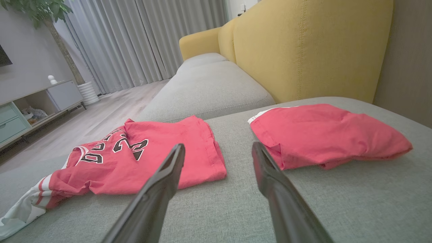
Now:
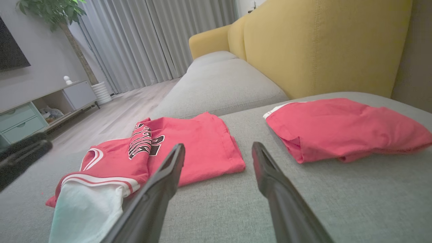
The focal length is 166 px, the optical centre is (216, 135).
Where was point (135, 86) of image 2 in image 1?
[124, 87]
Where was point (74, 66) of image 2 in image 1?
[59, 65]
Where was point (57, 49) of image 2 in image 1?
[42, 47]
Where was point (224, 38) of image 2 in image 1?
[214, 41]
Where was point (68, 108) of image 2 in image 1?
[52, 109]
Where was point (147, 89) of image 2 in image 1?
[136, 90]
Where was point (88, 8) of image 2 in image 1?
[75, 6]
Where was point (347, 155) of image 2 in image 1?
[326, 162]
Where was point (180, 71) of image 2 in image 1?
[170, 72]
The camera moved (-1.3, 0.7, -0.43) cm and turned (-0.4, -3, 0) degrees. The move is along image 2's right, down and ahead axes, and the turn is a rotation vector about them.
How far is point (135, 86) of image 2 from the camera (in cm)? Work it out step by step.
In image 1: (124, 87)
Lens distortion: small
With the camera's turn undone = (124, 87) rotated by (0.4, 3, 0) degrees = (135, 87)
Shift in y = 87 − 86 = 1 px, too small to triangulate
Depth ≈ 352.8 cm
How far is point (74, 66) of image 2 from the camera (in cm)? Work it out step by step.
In image 1: (59, 65)
Lens distortion: too large to triangulate
Depth ≈ 269.9 cm
